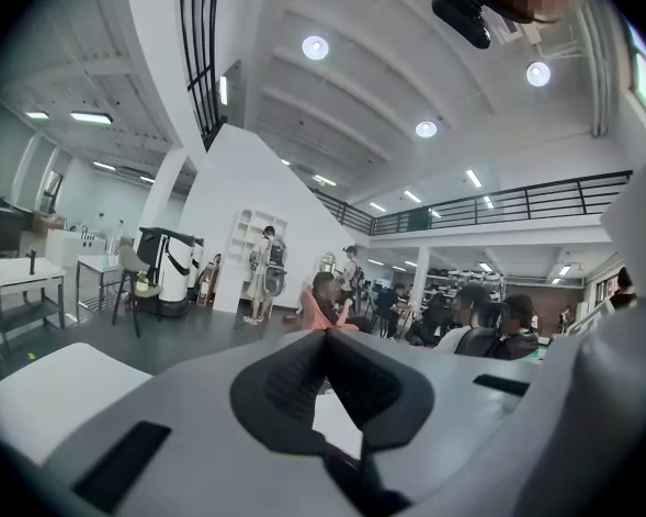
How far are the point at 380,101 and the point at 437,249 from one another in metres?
4.797

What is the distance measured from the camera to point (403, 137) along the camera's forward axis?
4769mm

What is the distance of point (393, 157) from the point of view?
19.446ft

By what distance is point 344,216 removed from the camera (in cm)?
597.2

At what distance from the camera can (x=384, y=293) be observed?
3549mm

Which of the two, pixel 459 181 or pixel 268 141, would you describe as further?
pixel 268 141

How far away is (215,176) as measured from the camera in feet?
9.397

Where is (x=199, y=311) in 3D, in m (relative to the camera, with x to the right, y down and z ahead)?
(-1.905, 0.845, 2.184)

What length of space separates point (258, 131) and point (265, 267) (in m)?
6.519

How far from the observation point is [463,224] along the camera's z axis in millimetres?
3487

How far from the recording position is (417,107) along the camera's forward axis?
340.5 cm

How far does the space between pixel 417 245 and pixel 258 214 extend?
169.61 inches

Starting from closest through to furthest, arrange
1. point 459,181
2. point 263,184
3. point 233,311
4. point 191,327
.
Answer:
point 191,327 → point 233,311 → point 263,184 → point 459,181

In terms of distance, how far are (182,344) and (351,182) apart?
8859mm

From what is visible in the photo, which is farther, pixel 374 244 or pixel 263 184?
pixel 374 244

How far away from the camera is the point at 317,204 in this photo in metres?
3.887

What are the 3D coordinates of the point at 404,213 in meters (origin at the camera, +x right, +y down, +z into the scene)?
(2.840, -1.544, 5.316)

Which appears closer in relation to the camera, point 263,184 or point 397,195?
point 263,184

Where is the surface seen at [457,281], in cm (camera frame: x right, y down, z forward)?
(324.7, 60.9, 336.8)

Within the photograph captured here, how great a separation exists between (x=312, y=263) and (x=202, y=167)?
3.247 m

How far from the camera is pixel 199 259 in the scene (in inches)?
100.31

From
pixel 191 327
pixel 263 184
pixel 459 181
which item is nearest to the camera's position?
pixel 191 327

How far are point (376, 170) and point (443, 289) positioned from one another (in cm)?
575.3
